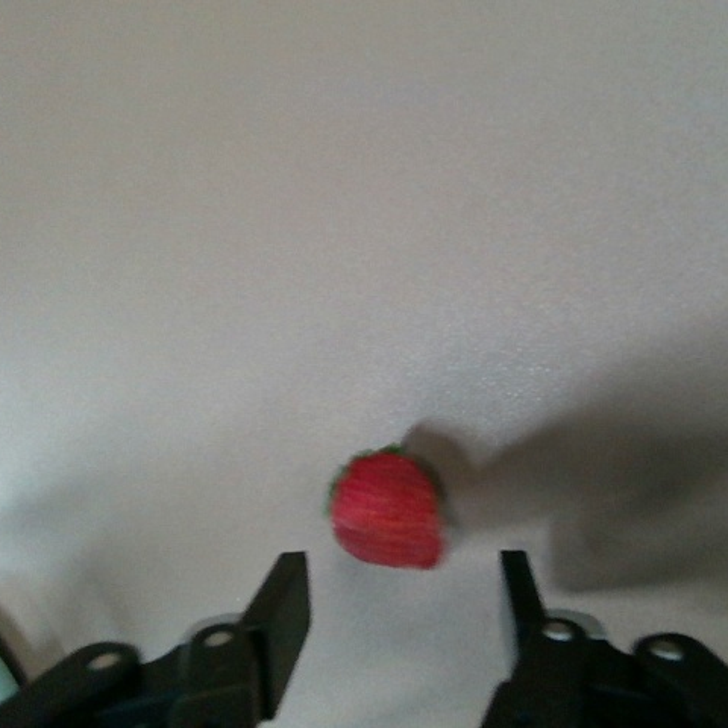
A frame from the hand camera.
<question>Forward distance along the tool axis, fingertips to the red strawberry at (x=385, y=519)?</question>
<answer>0.5 cm</answer>
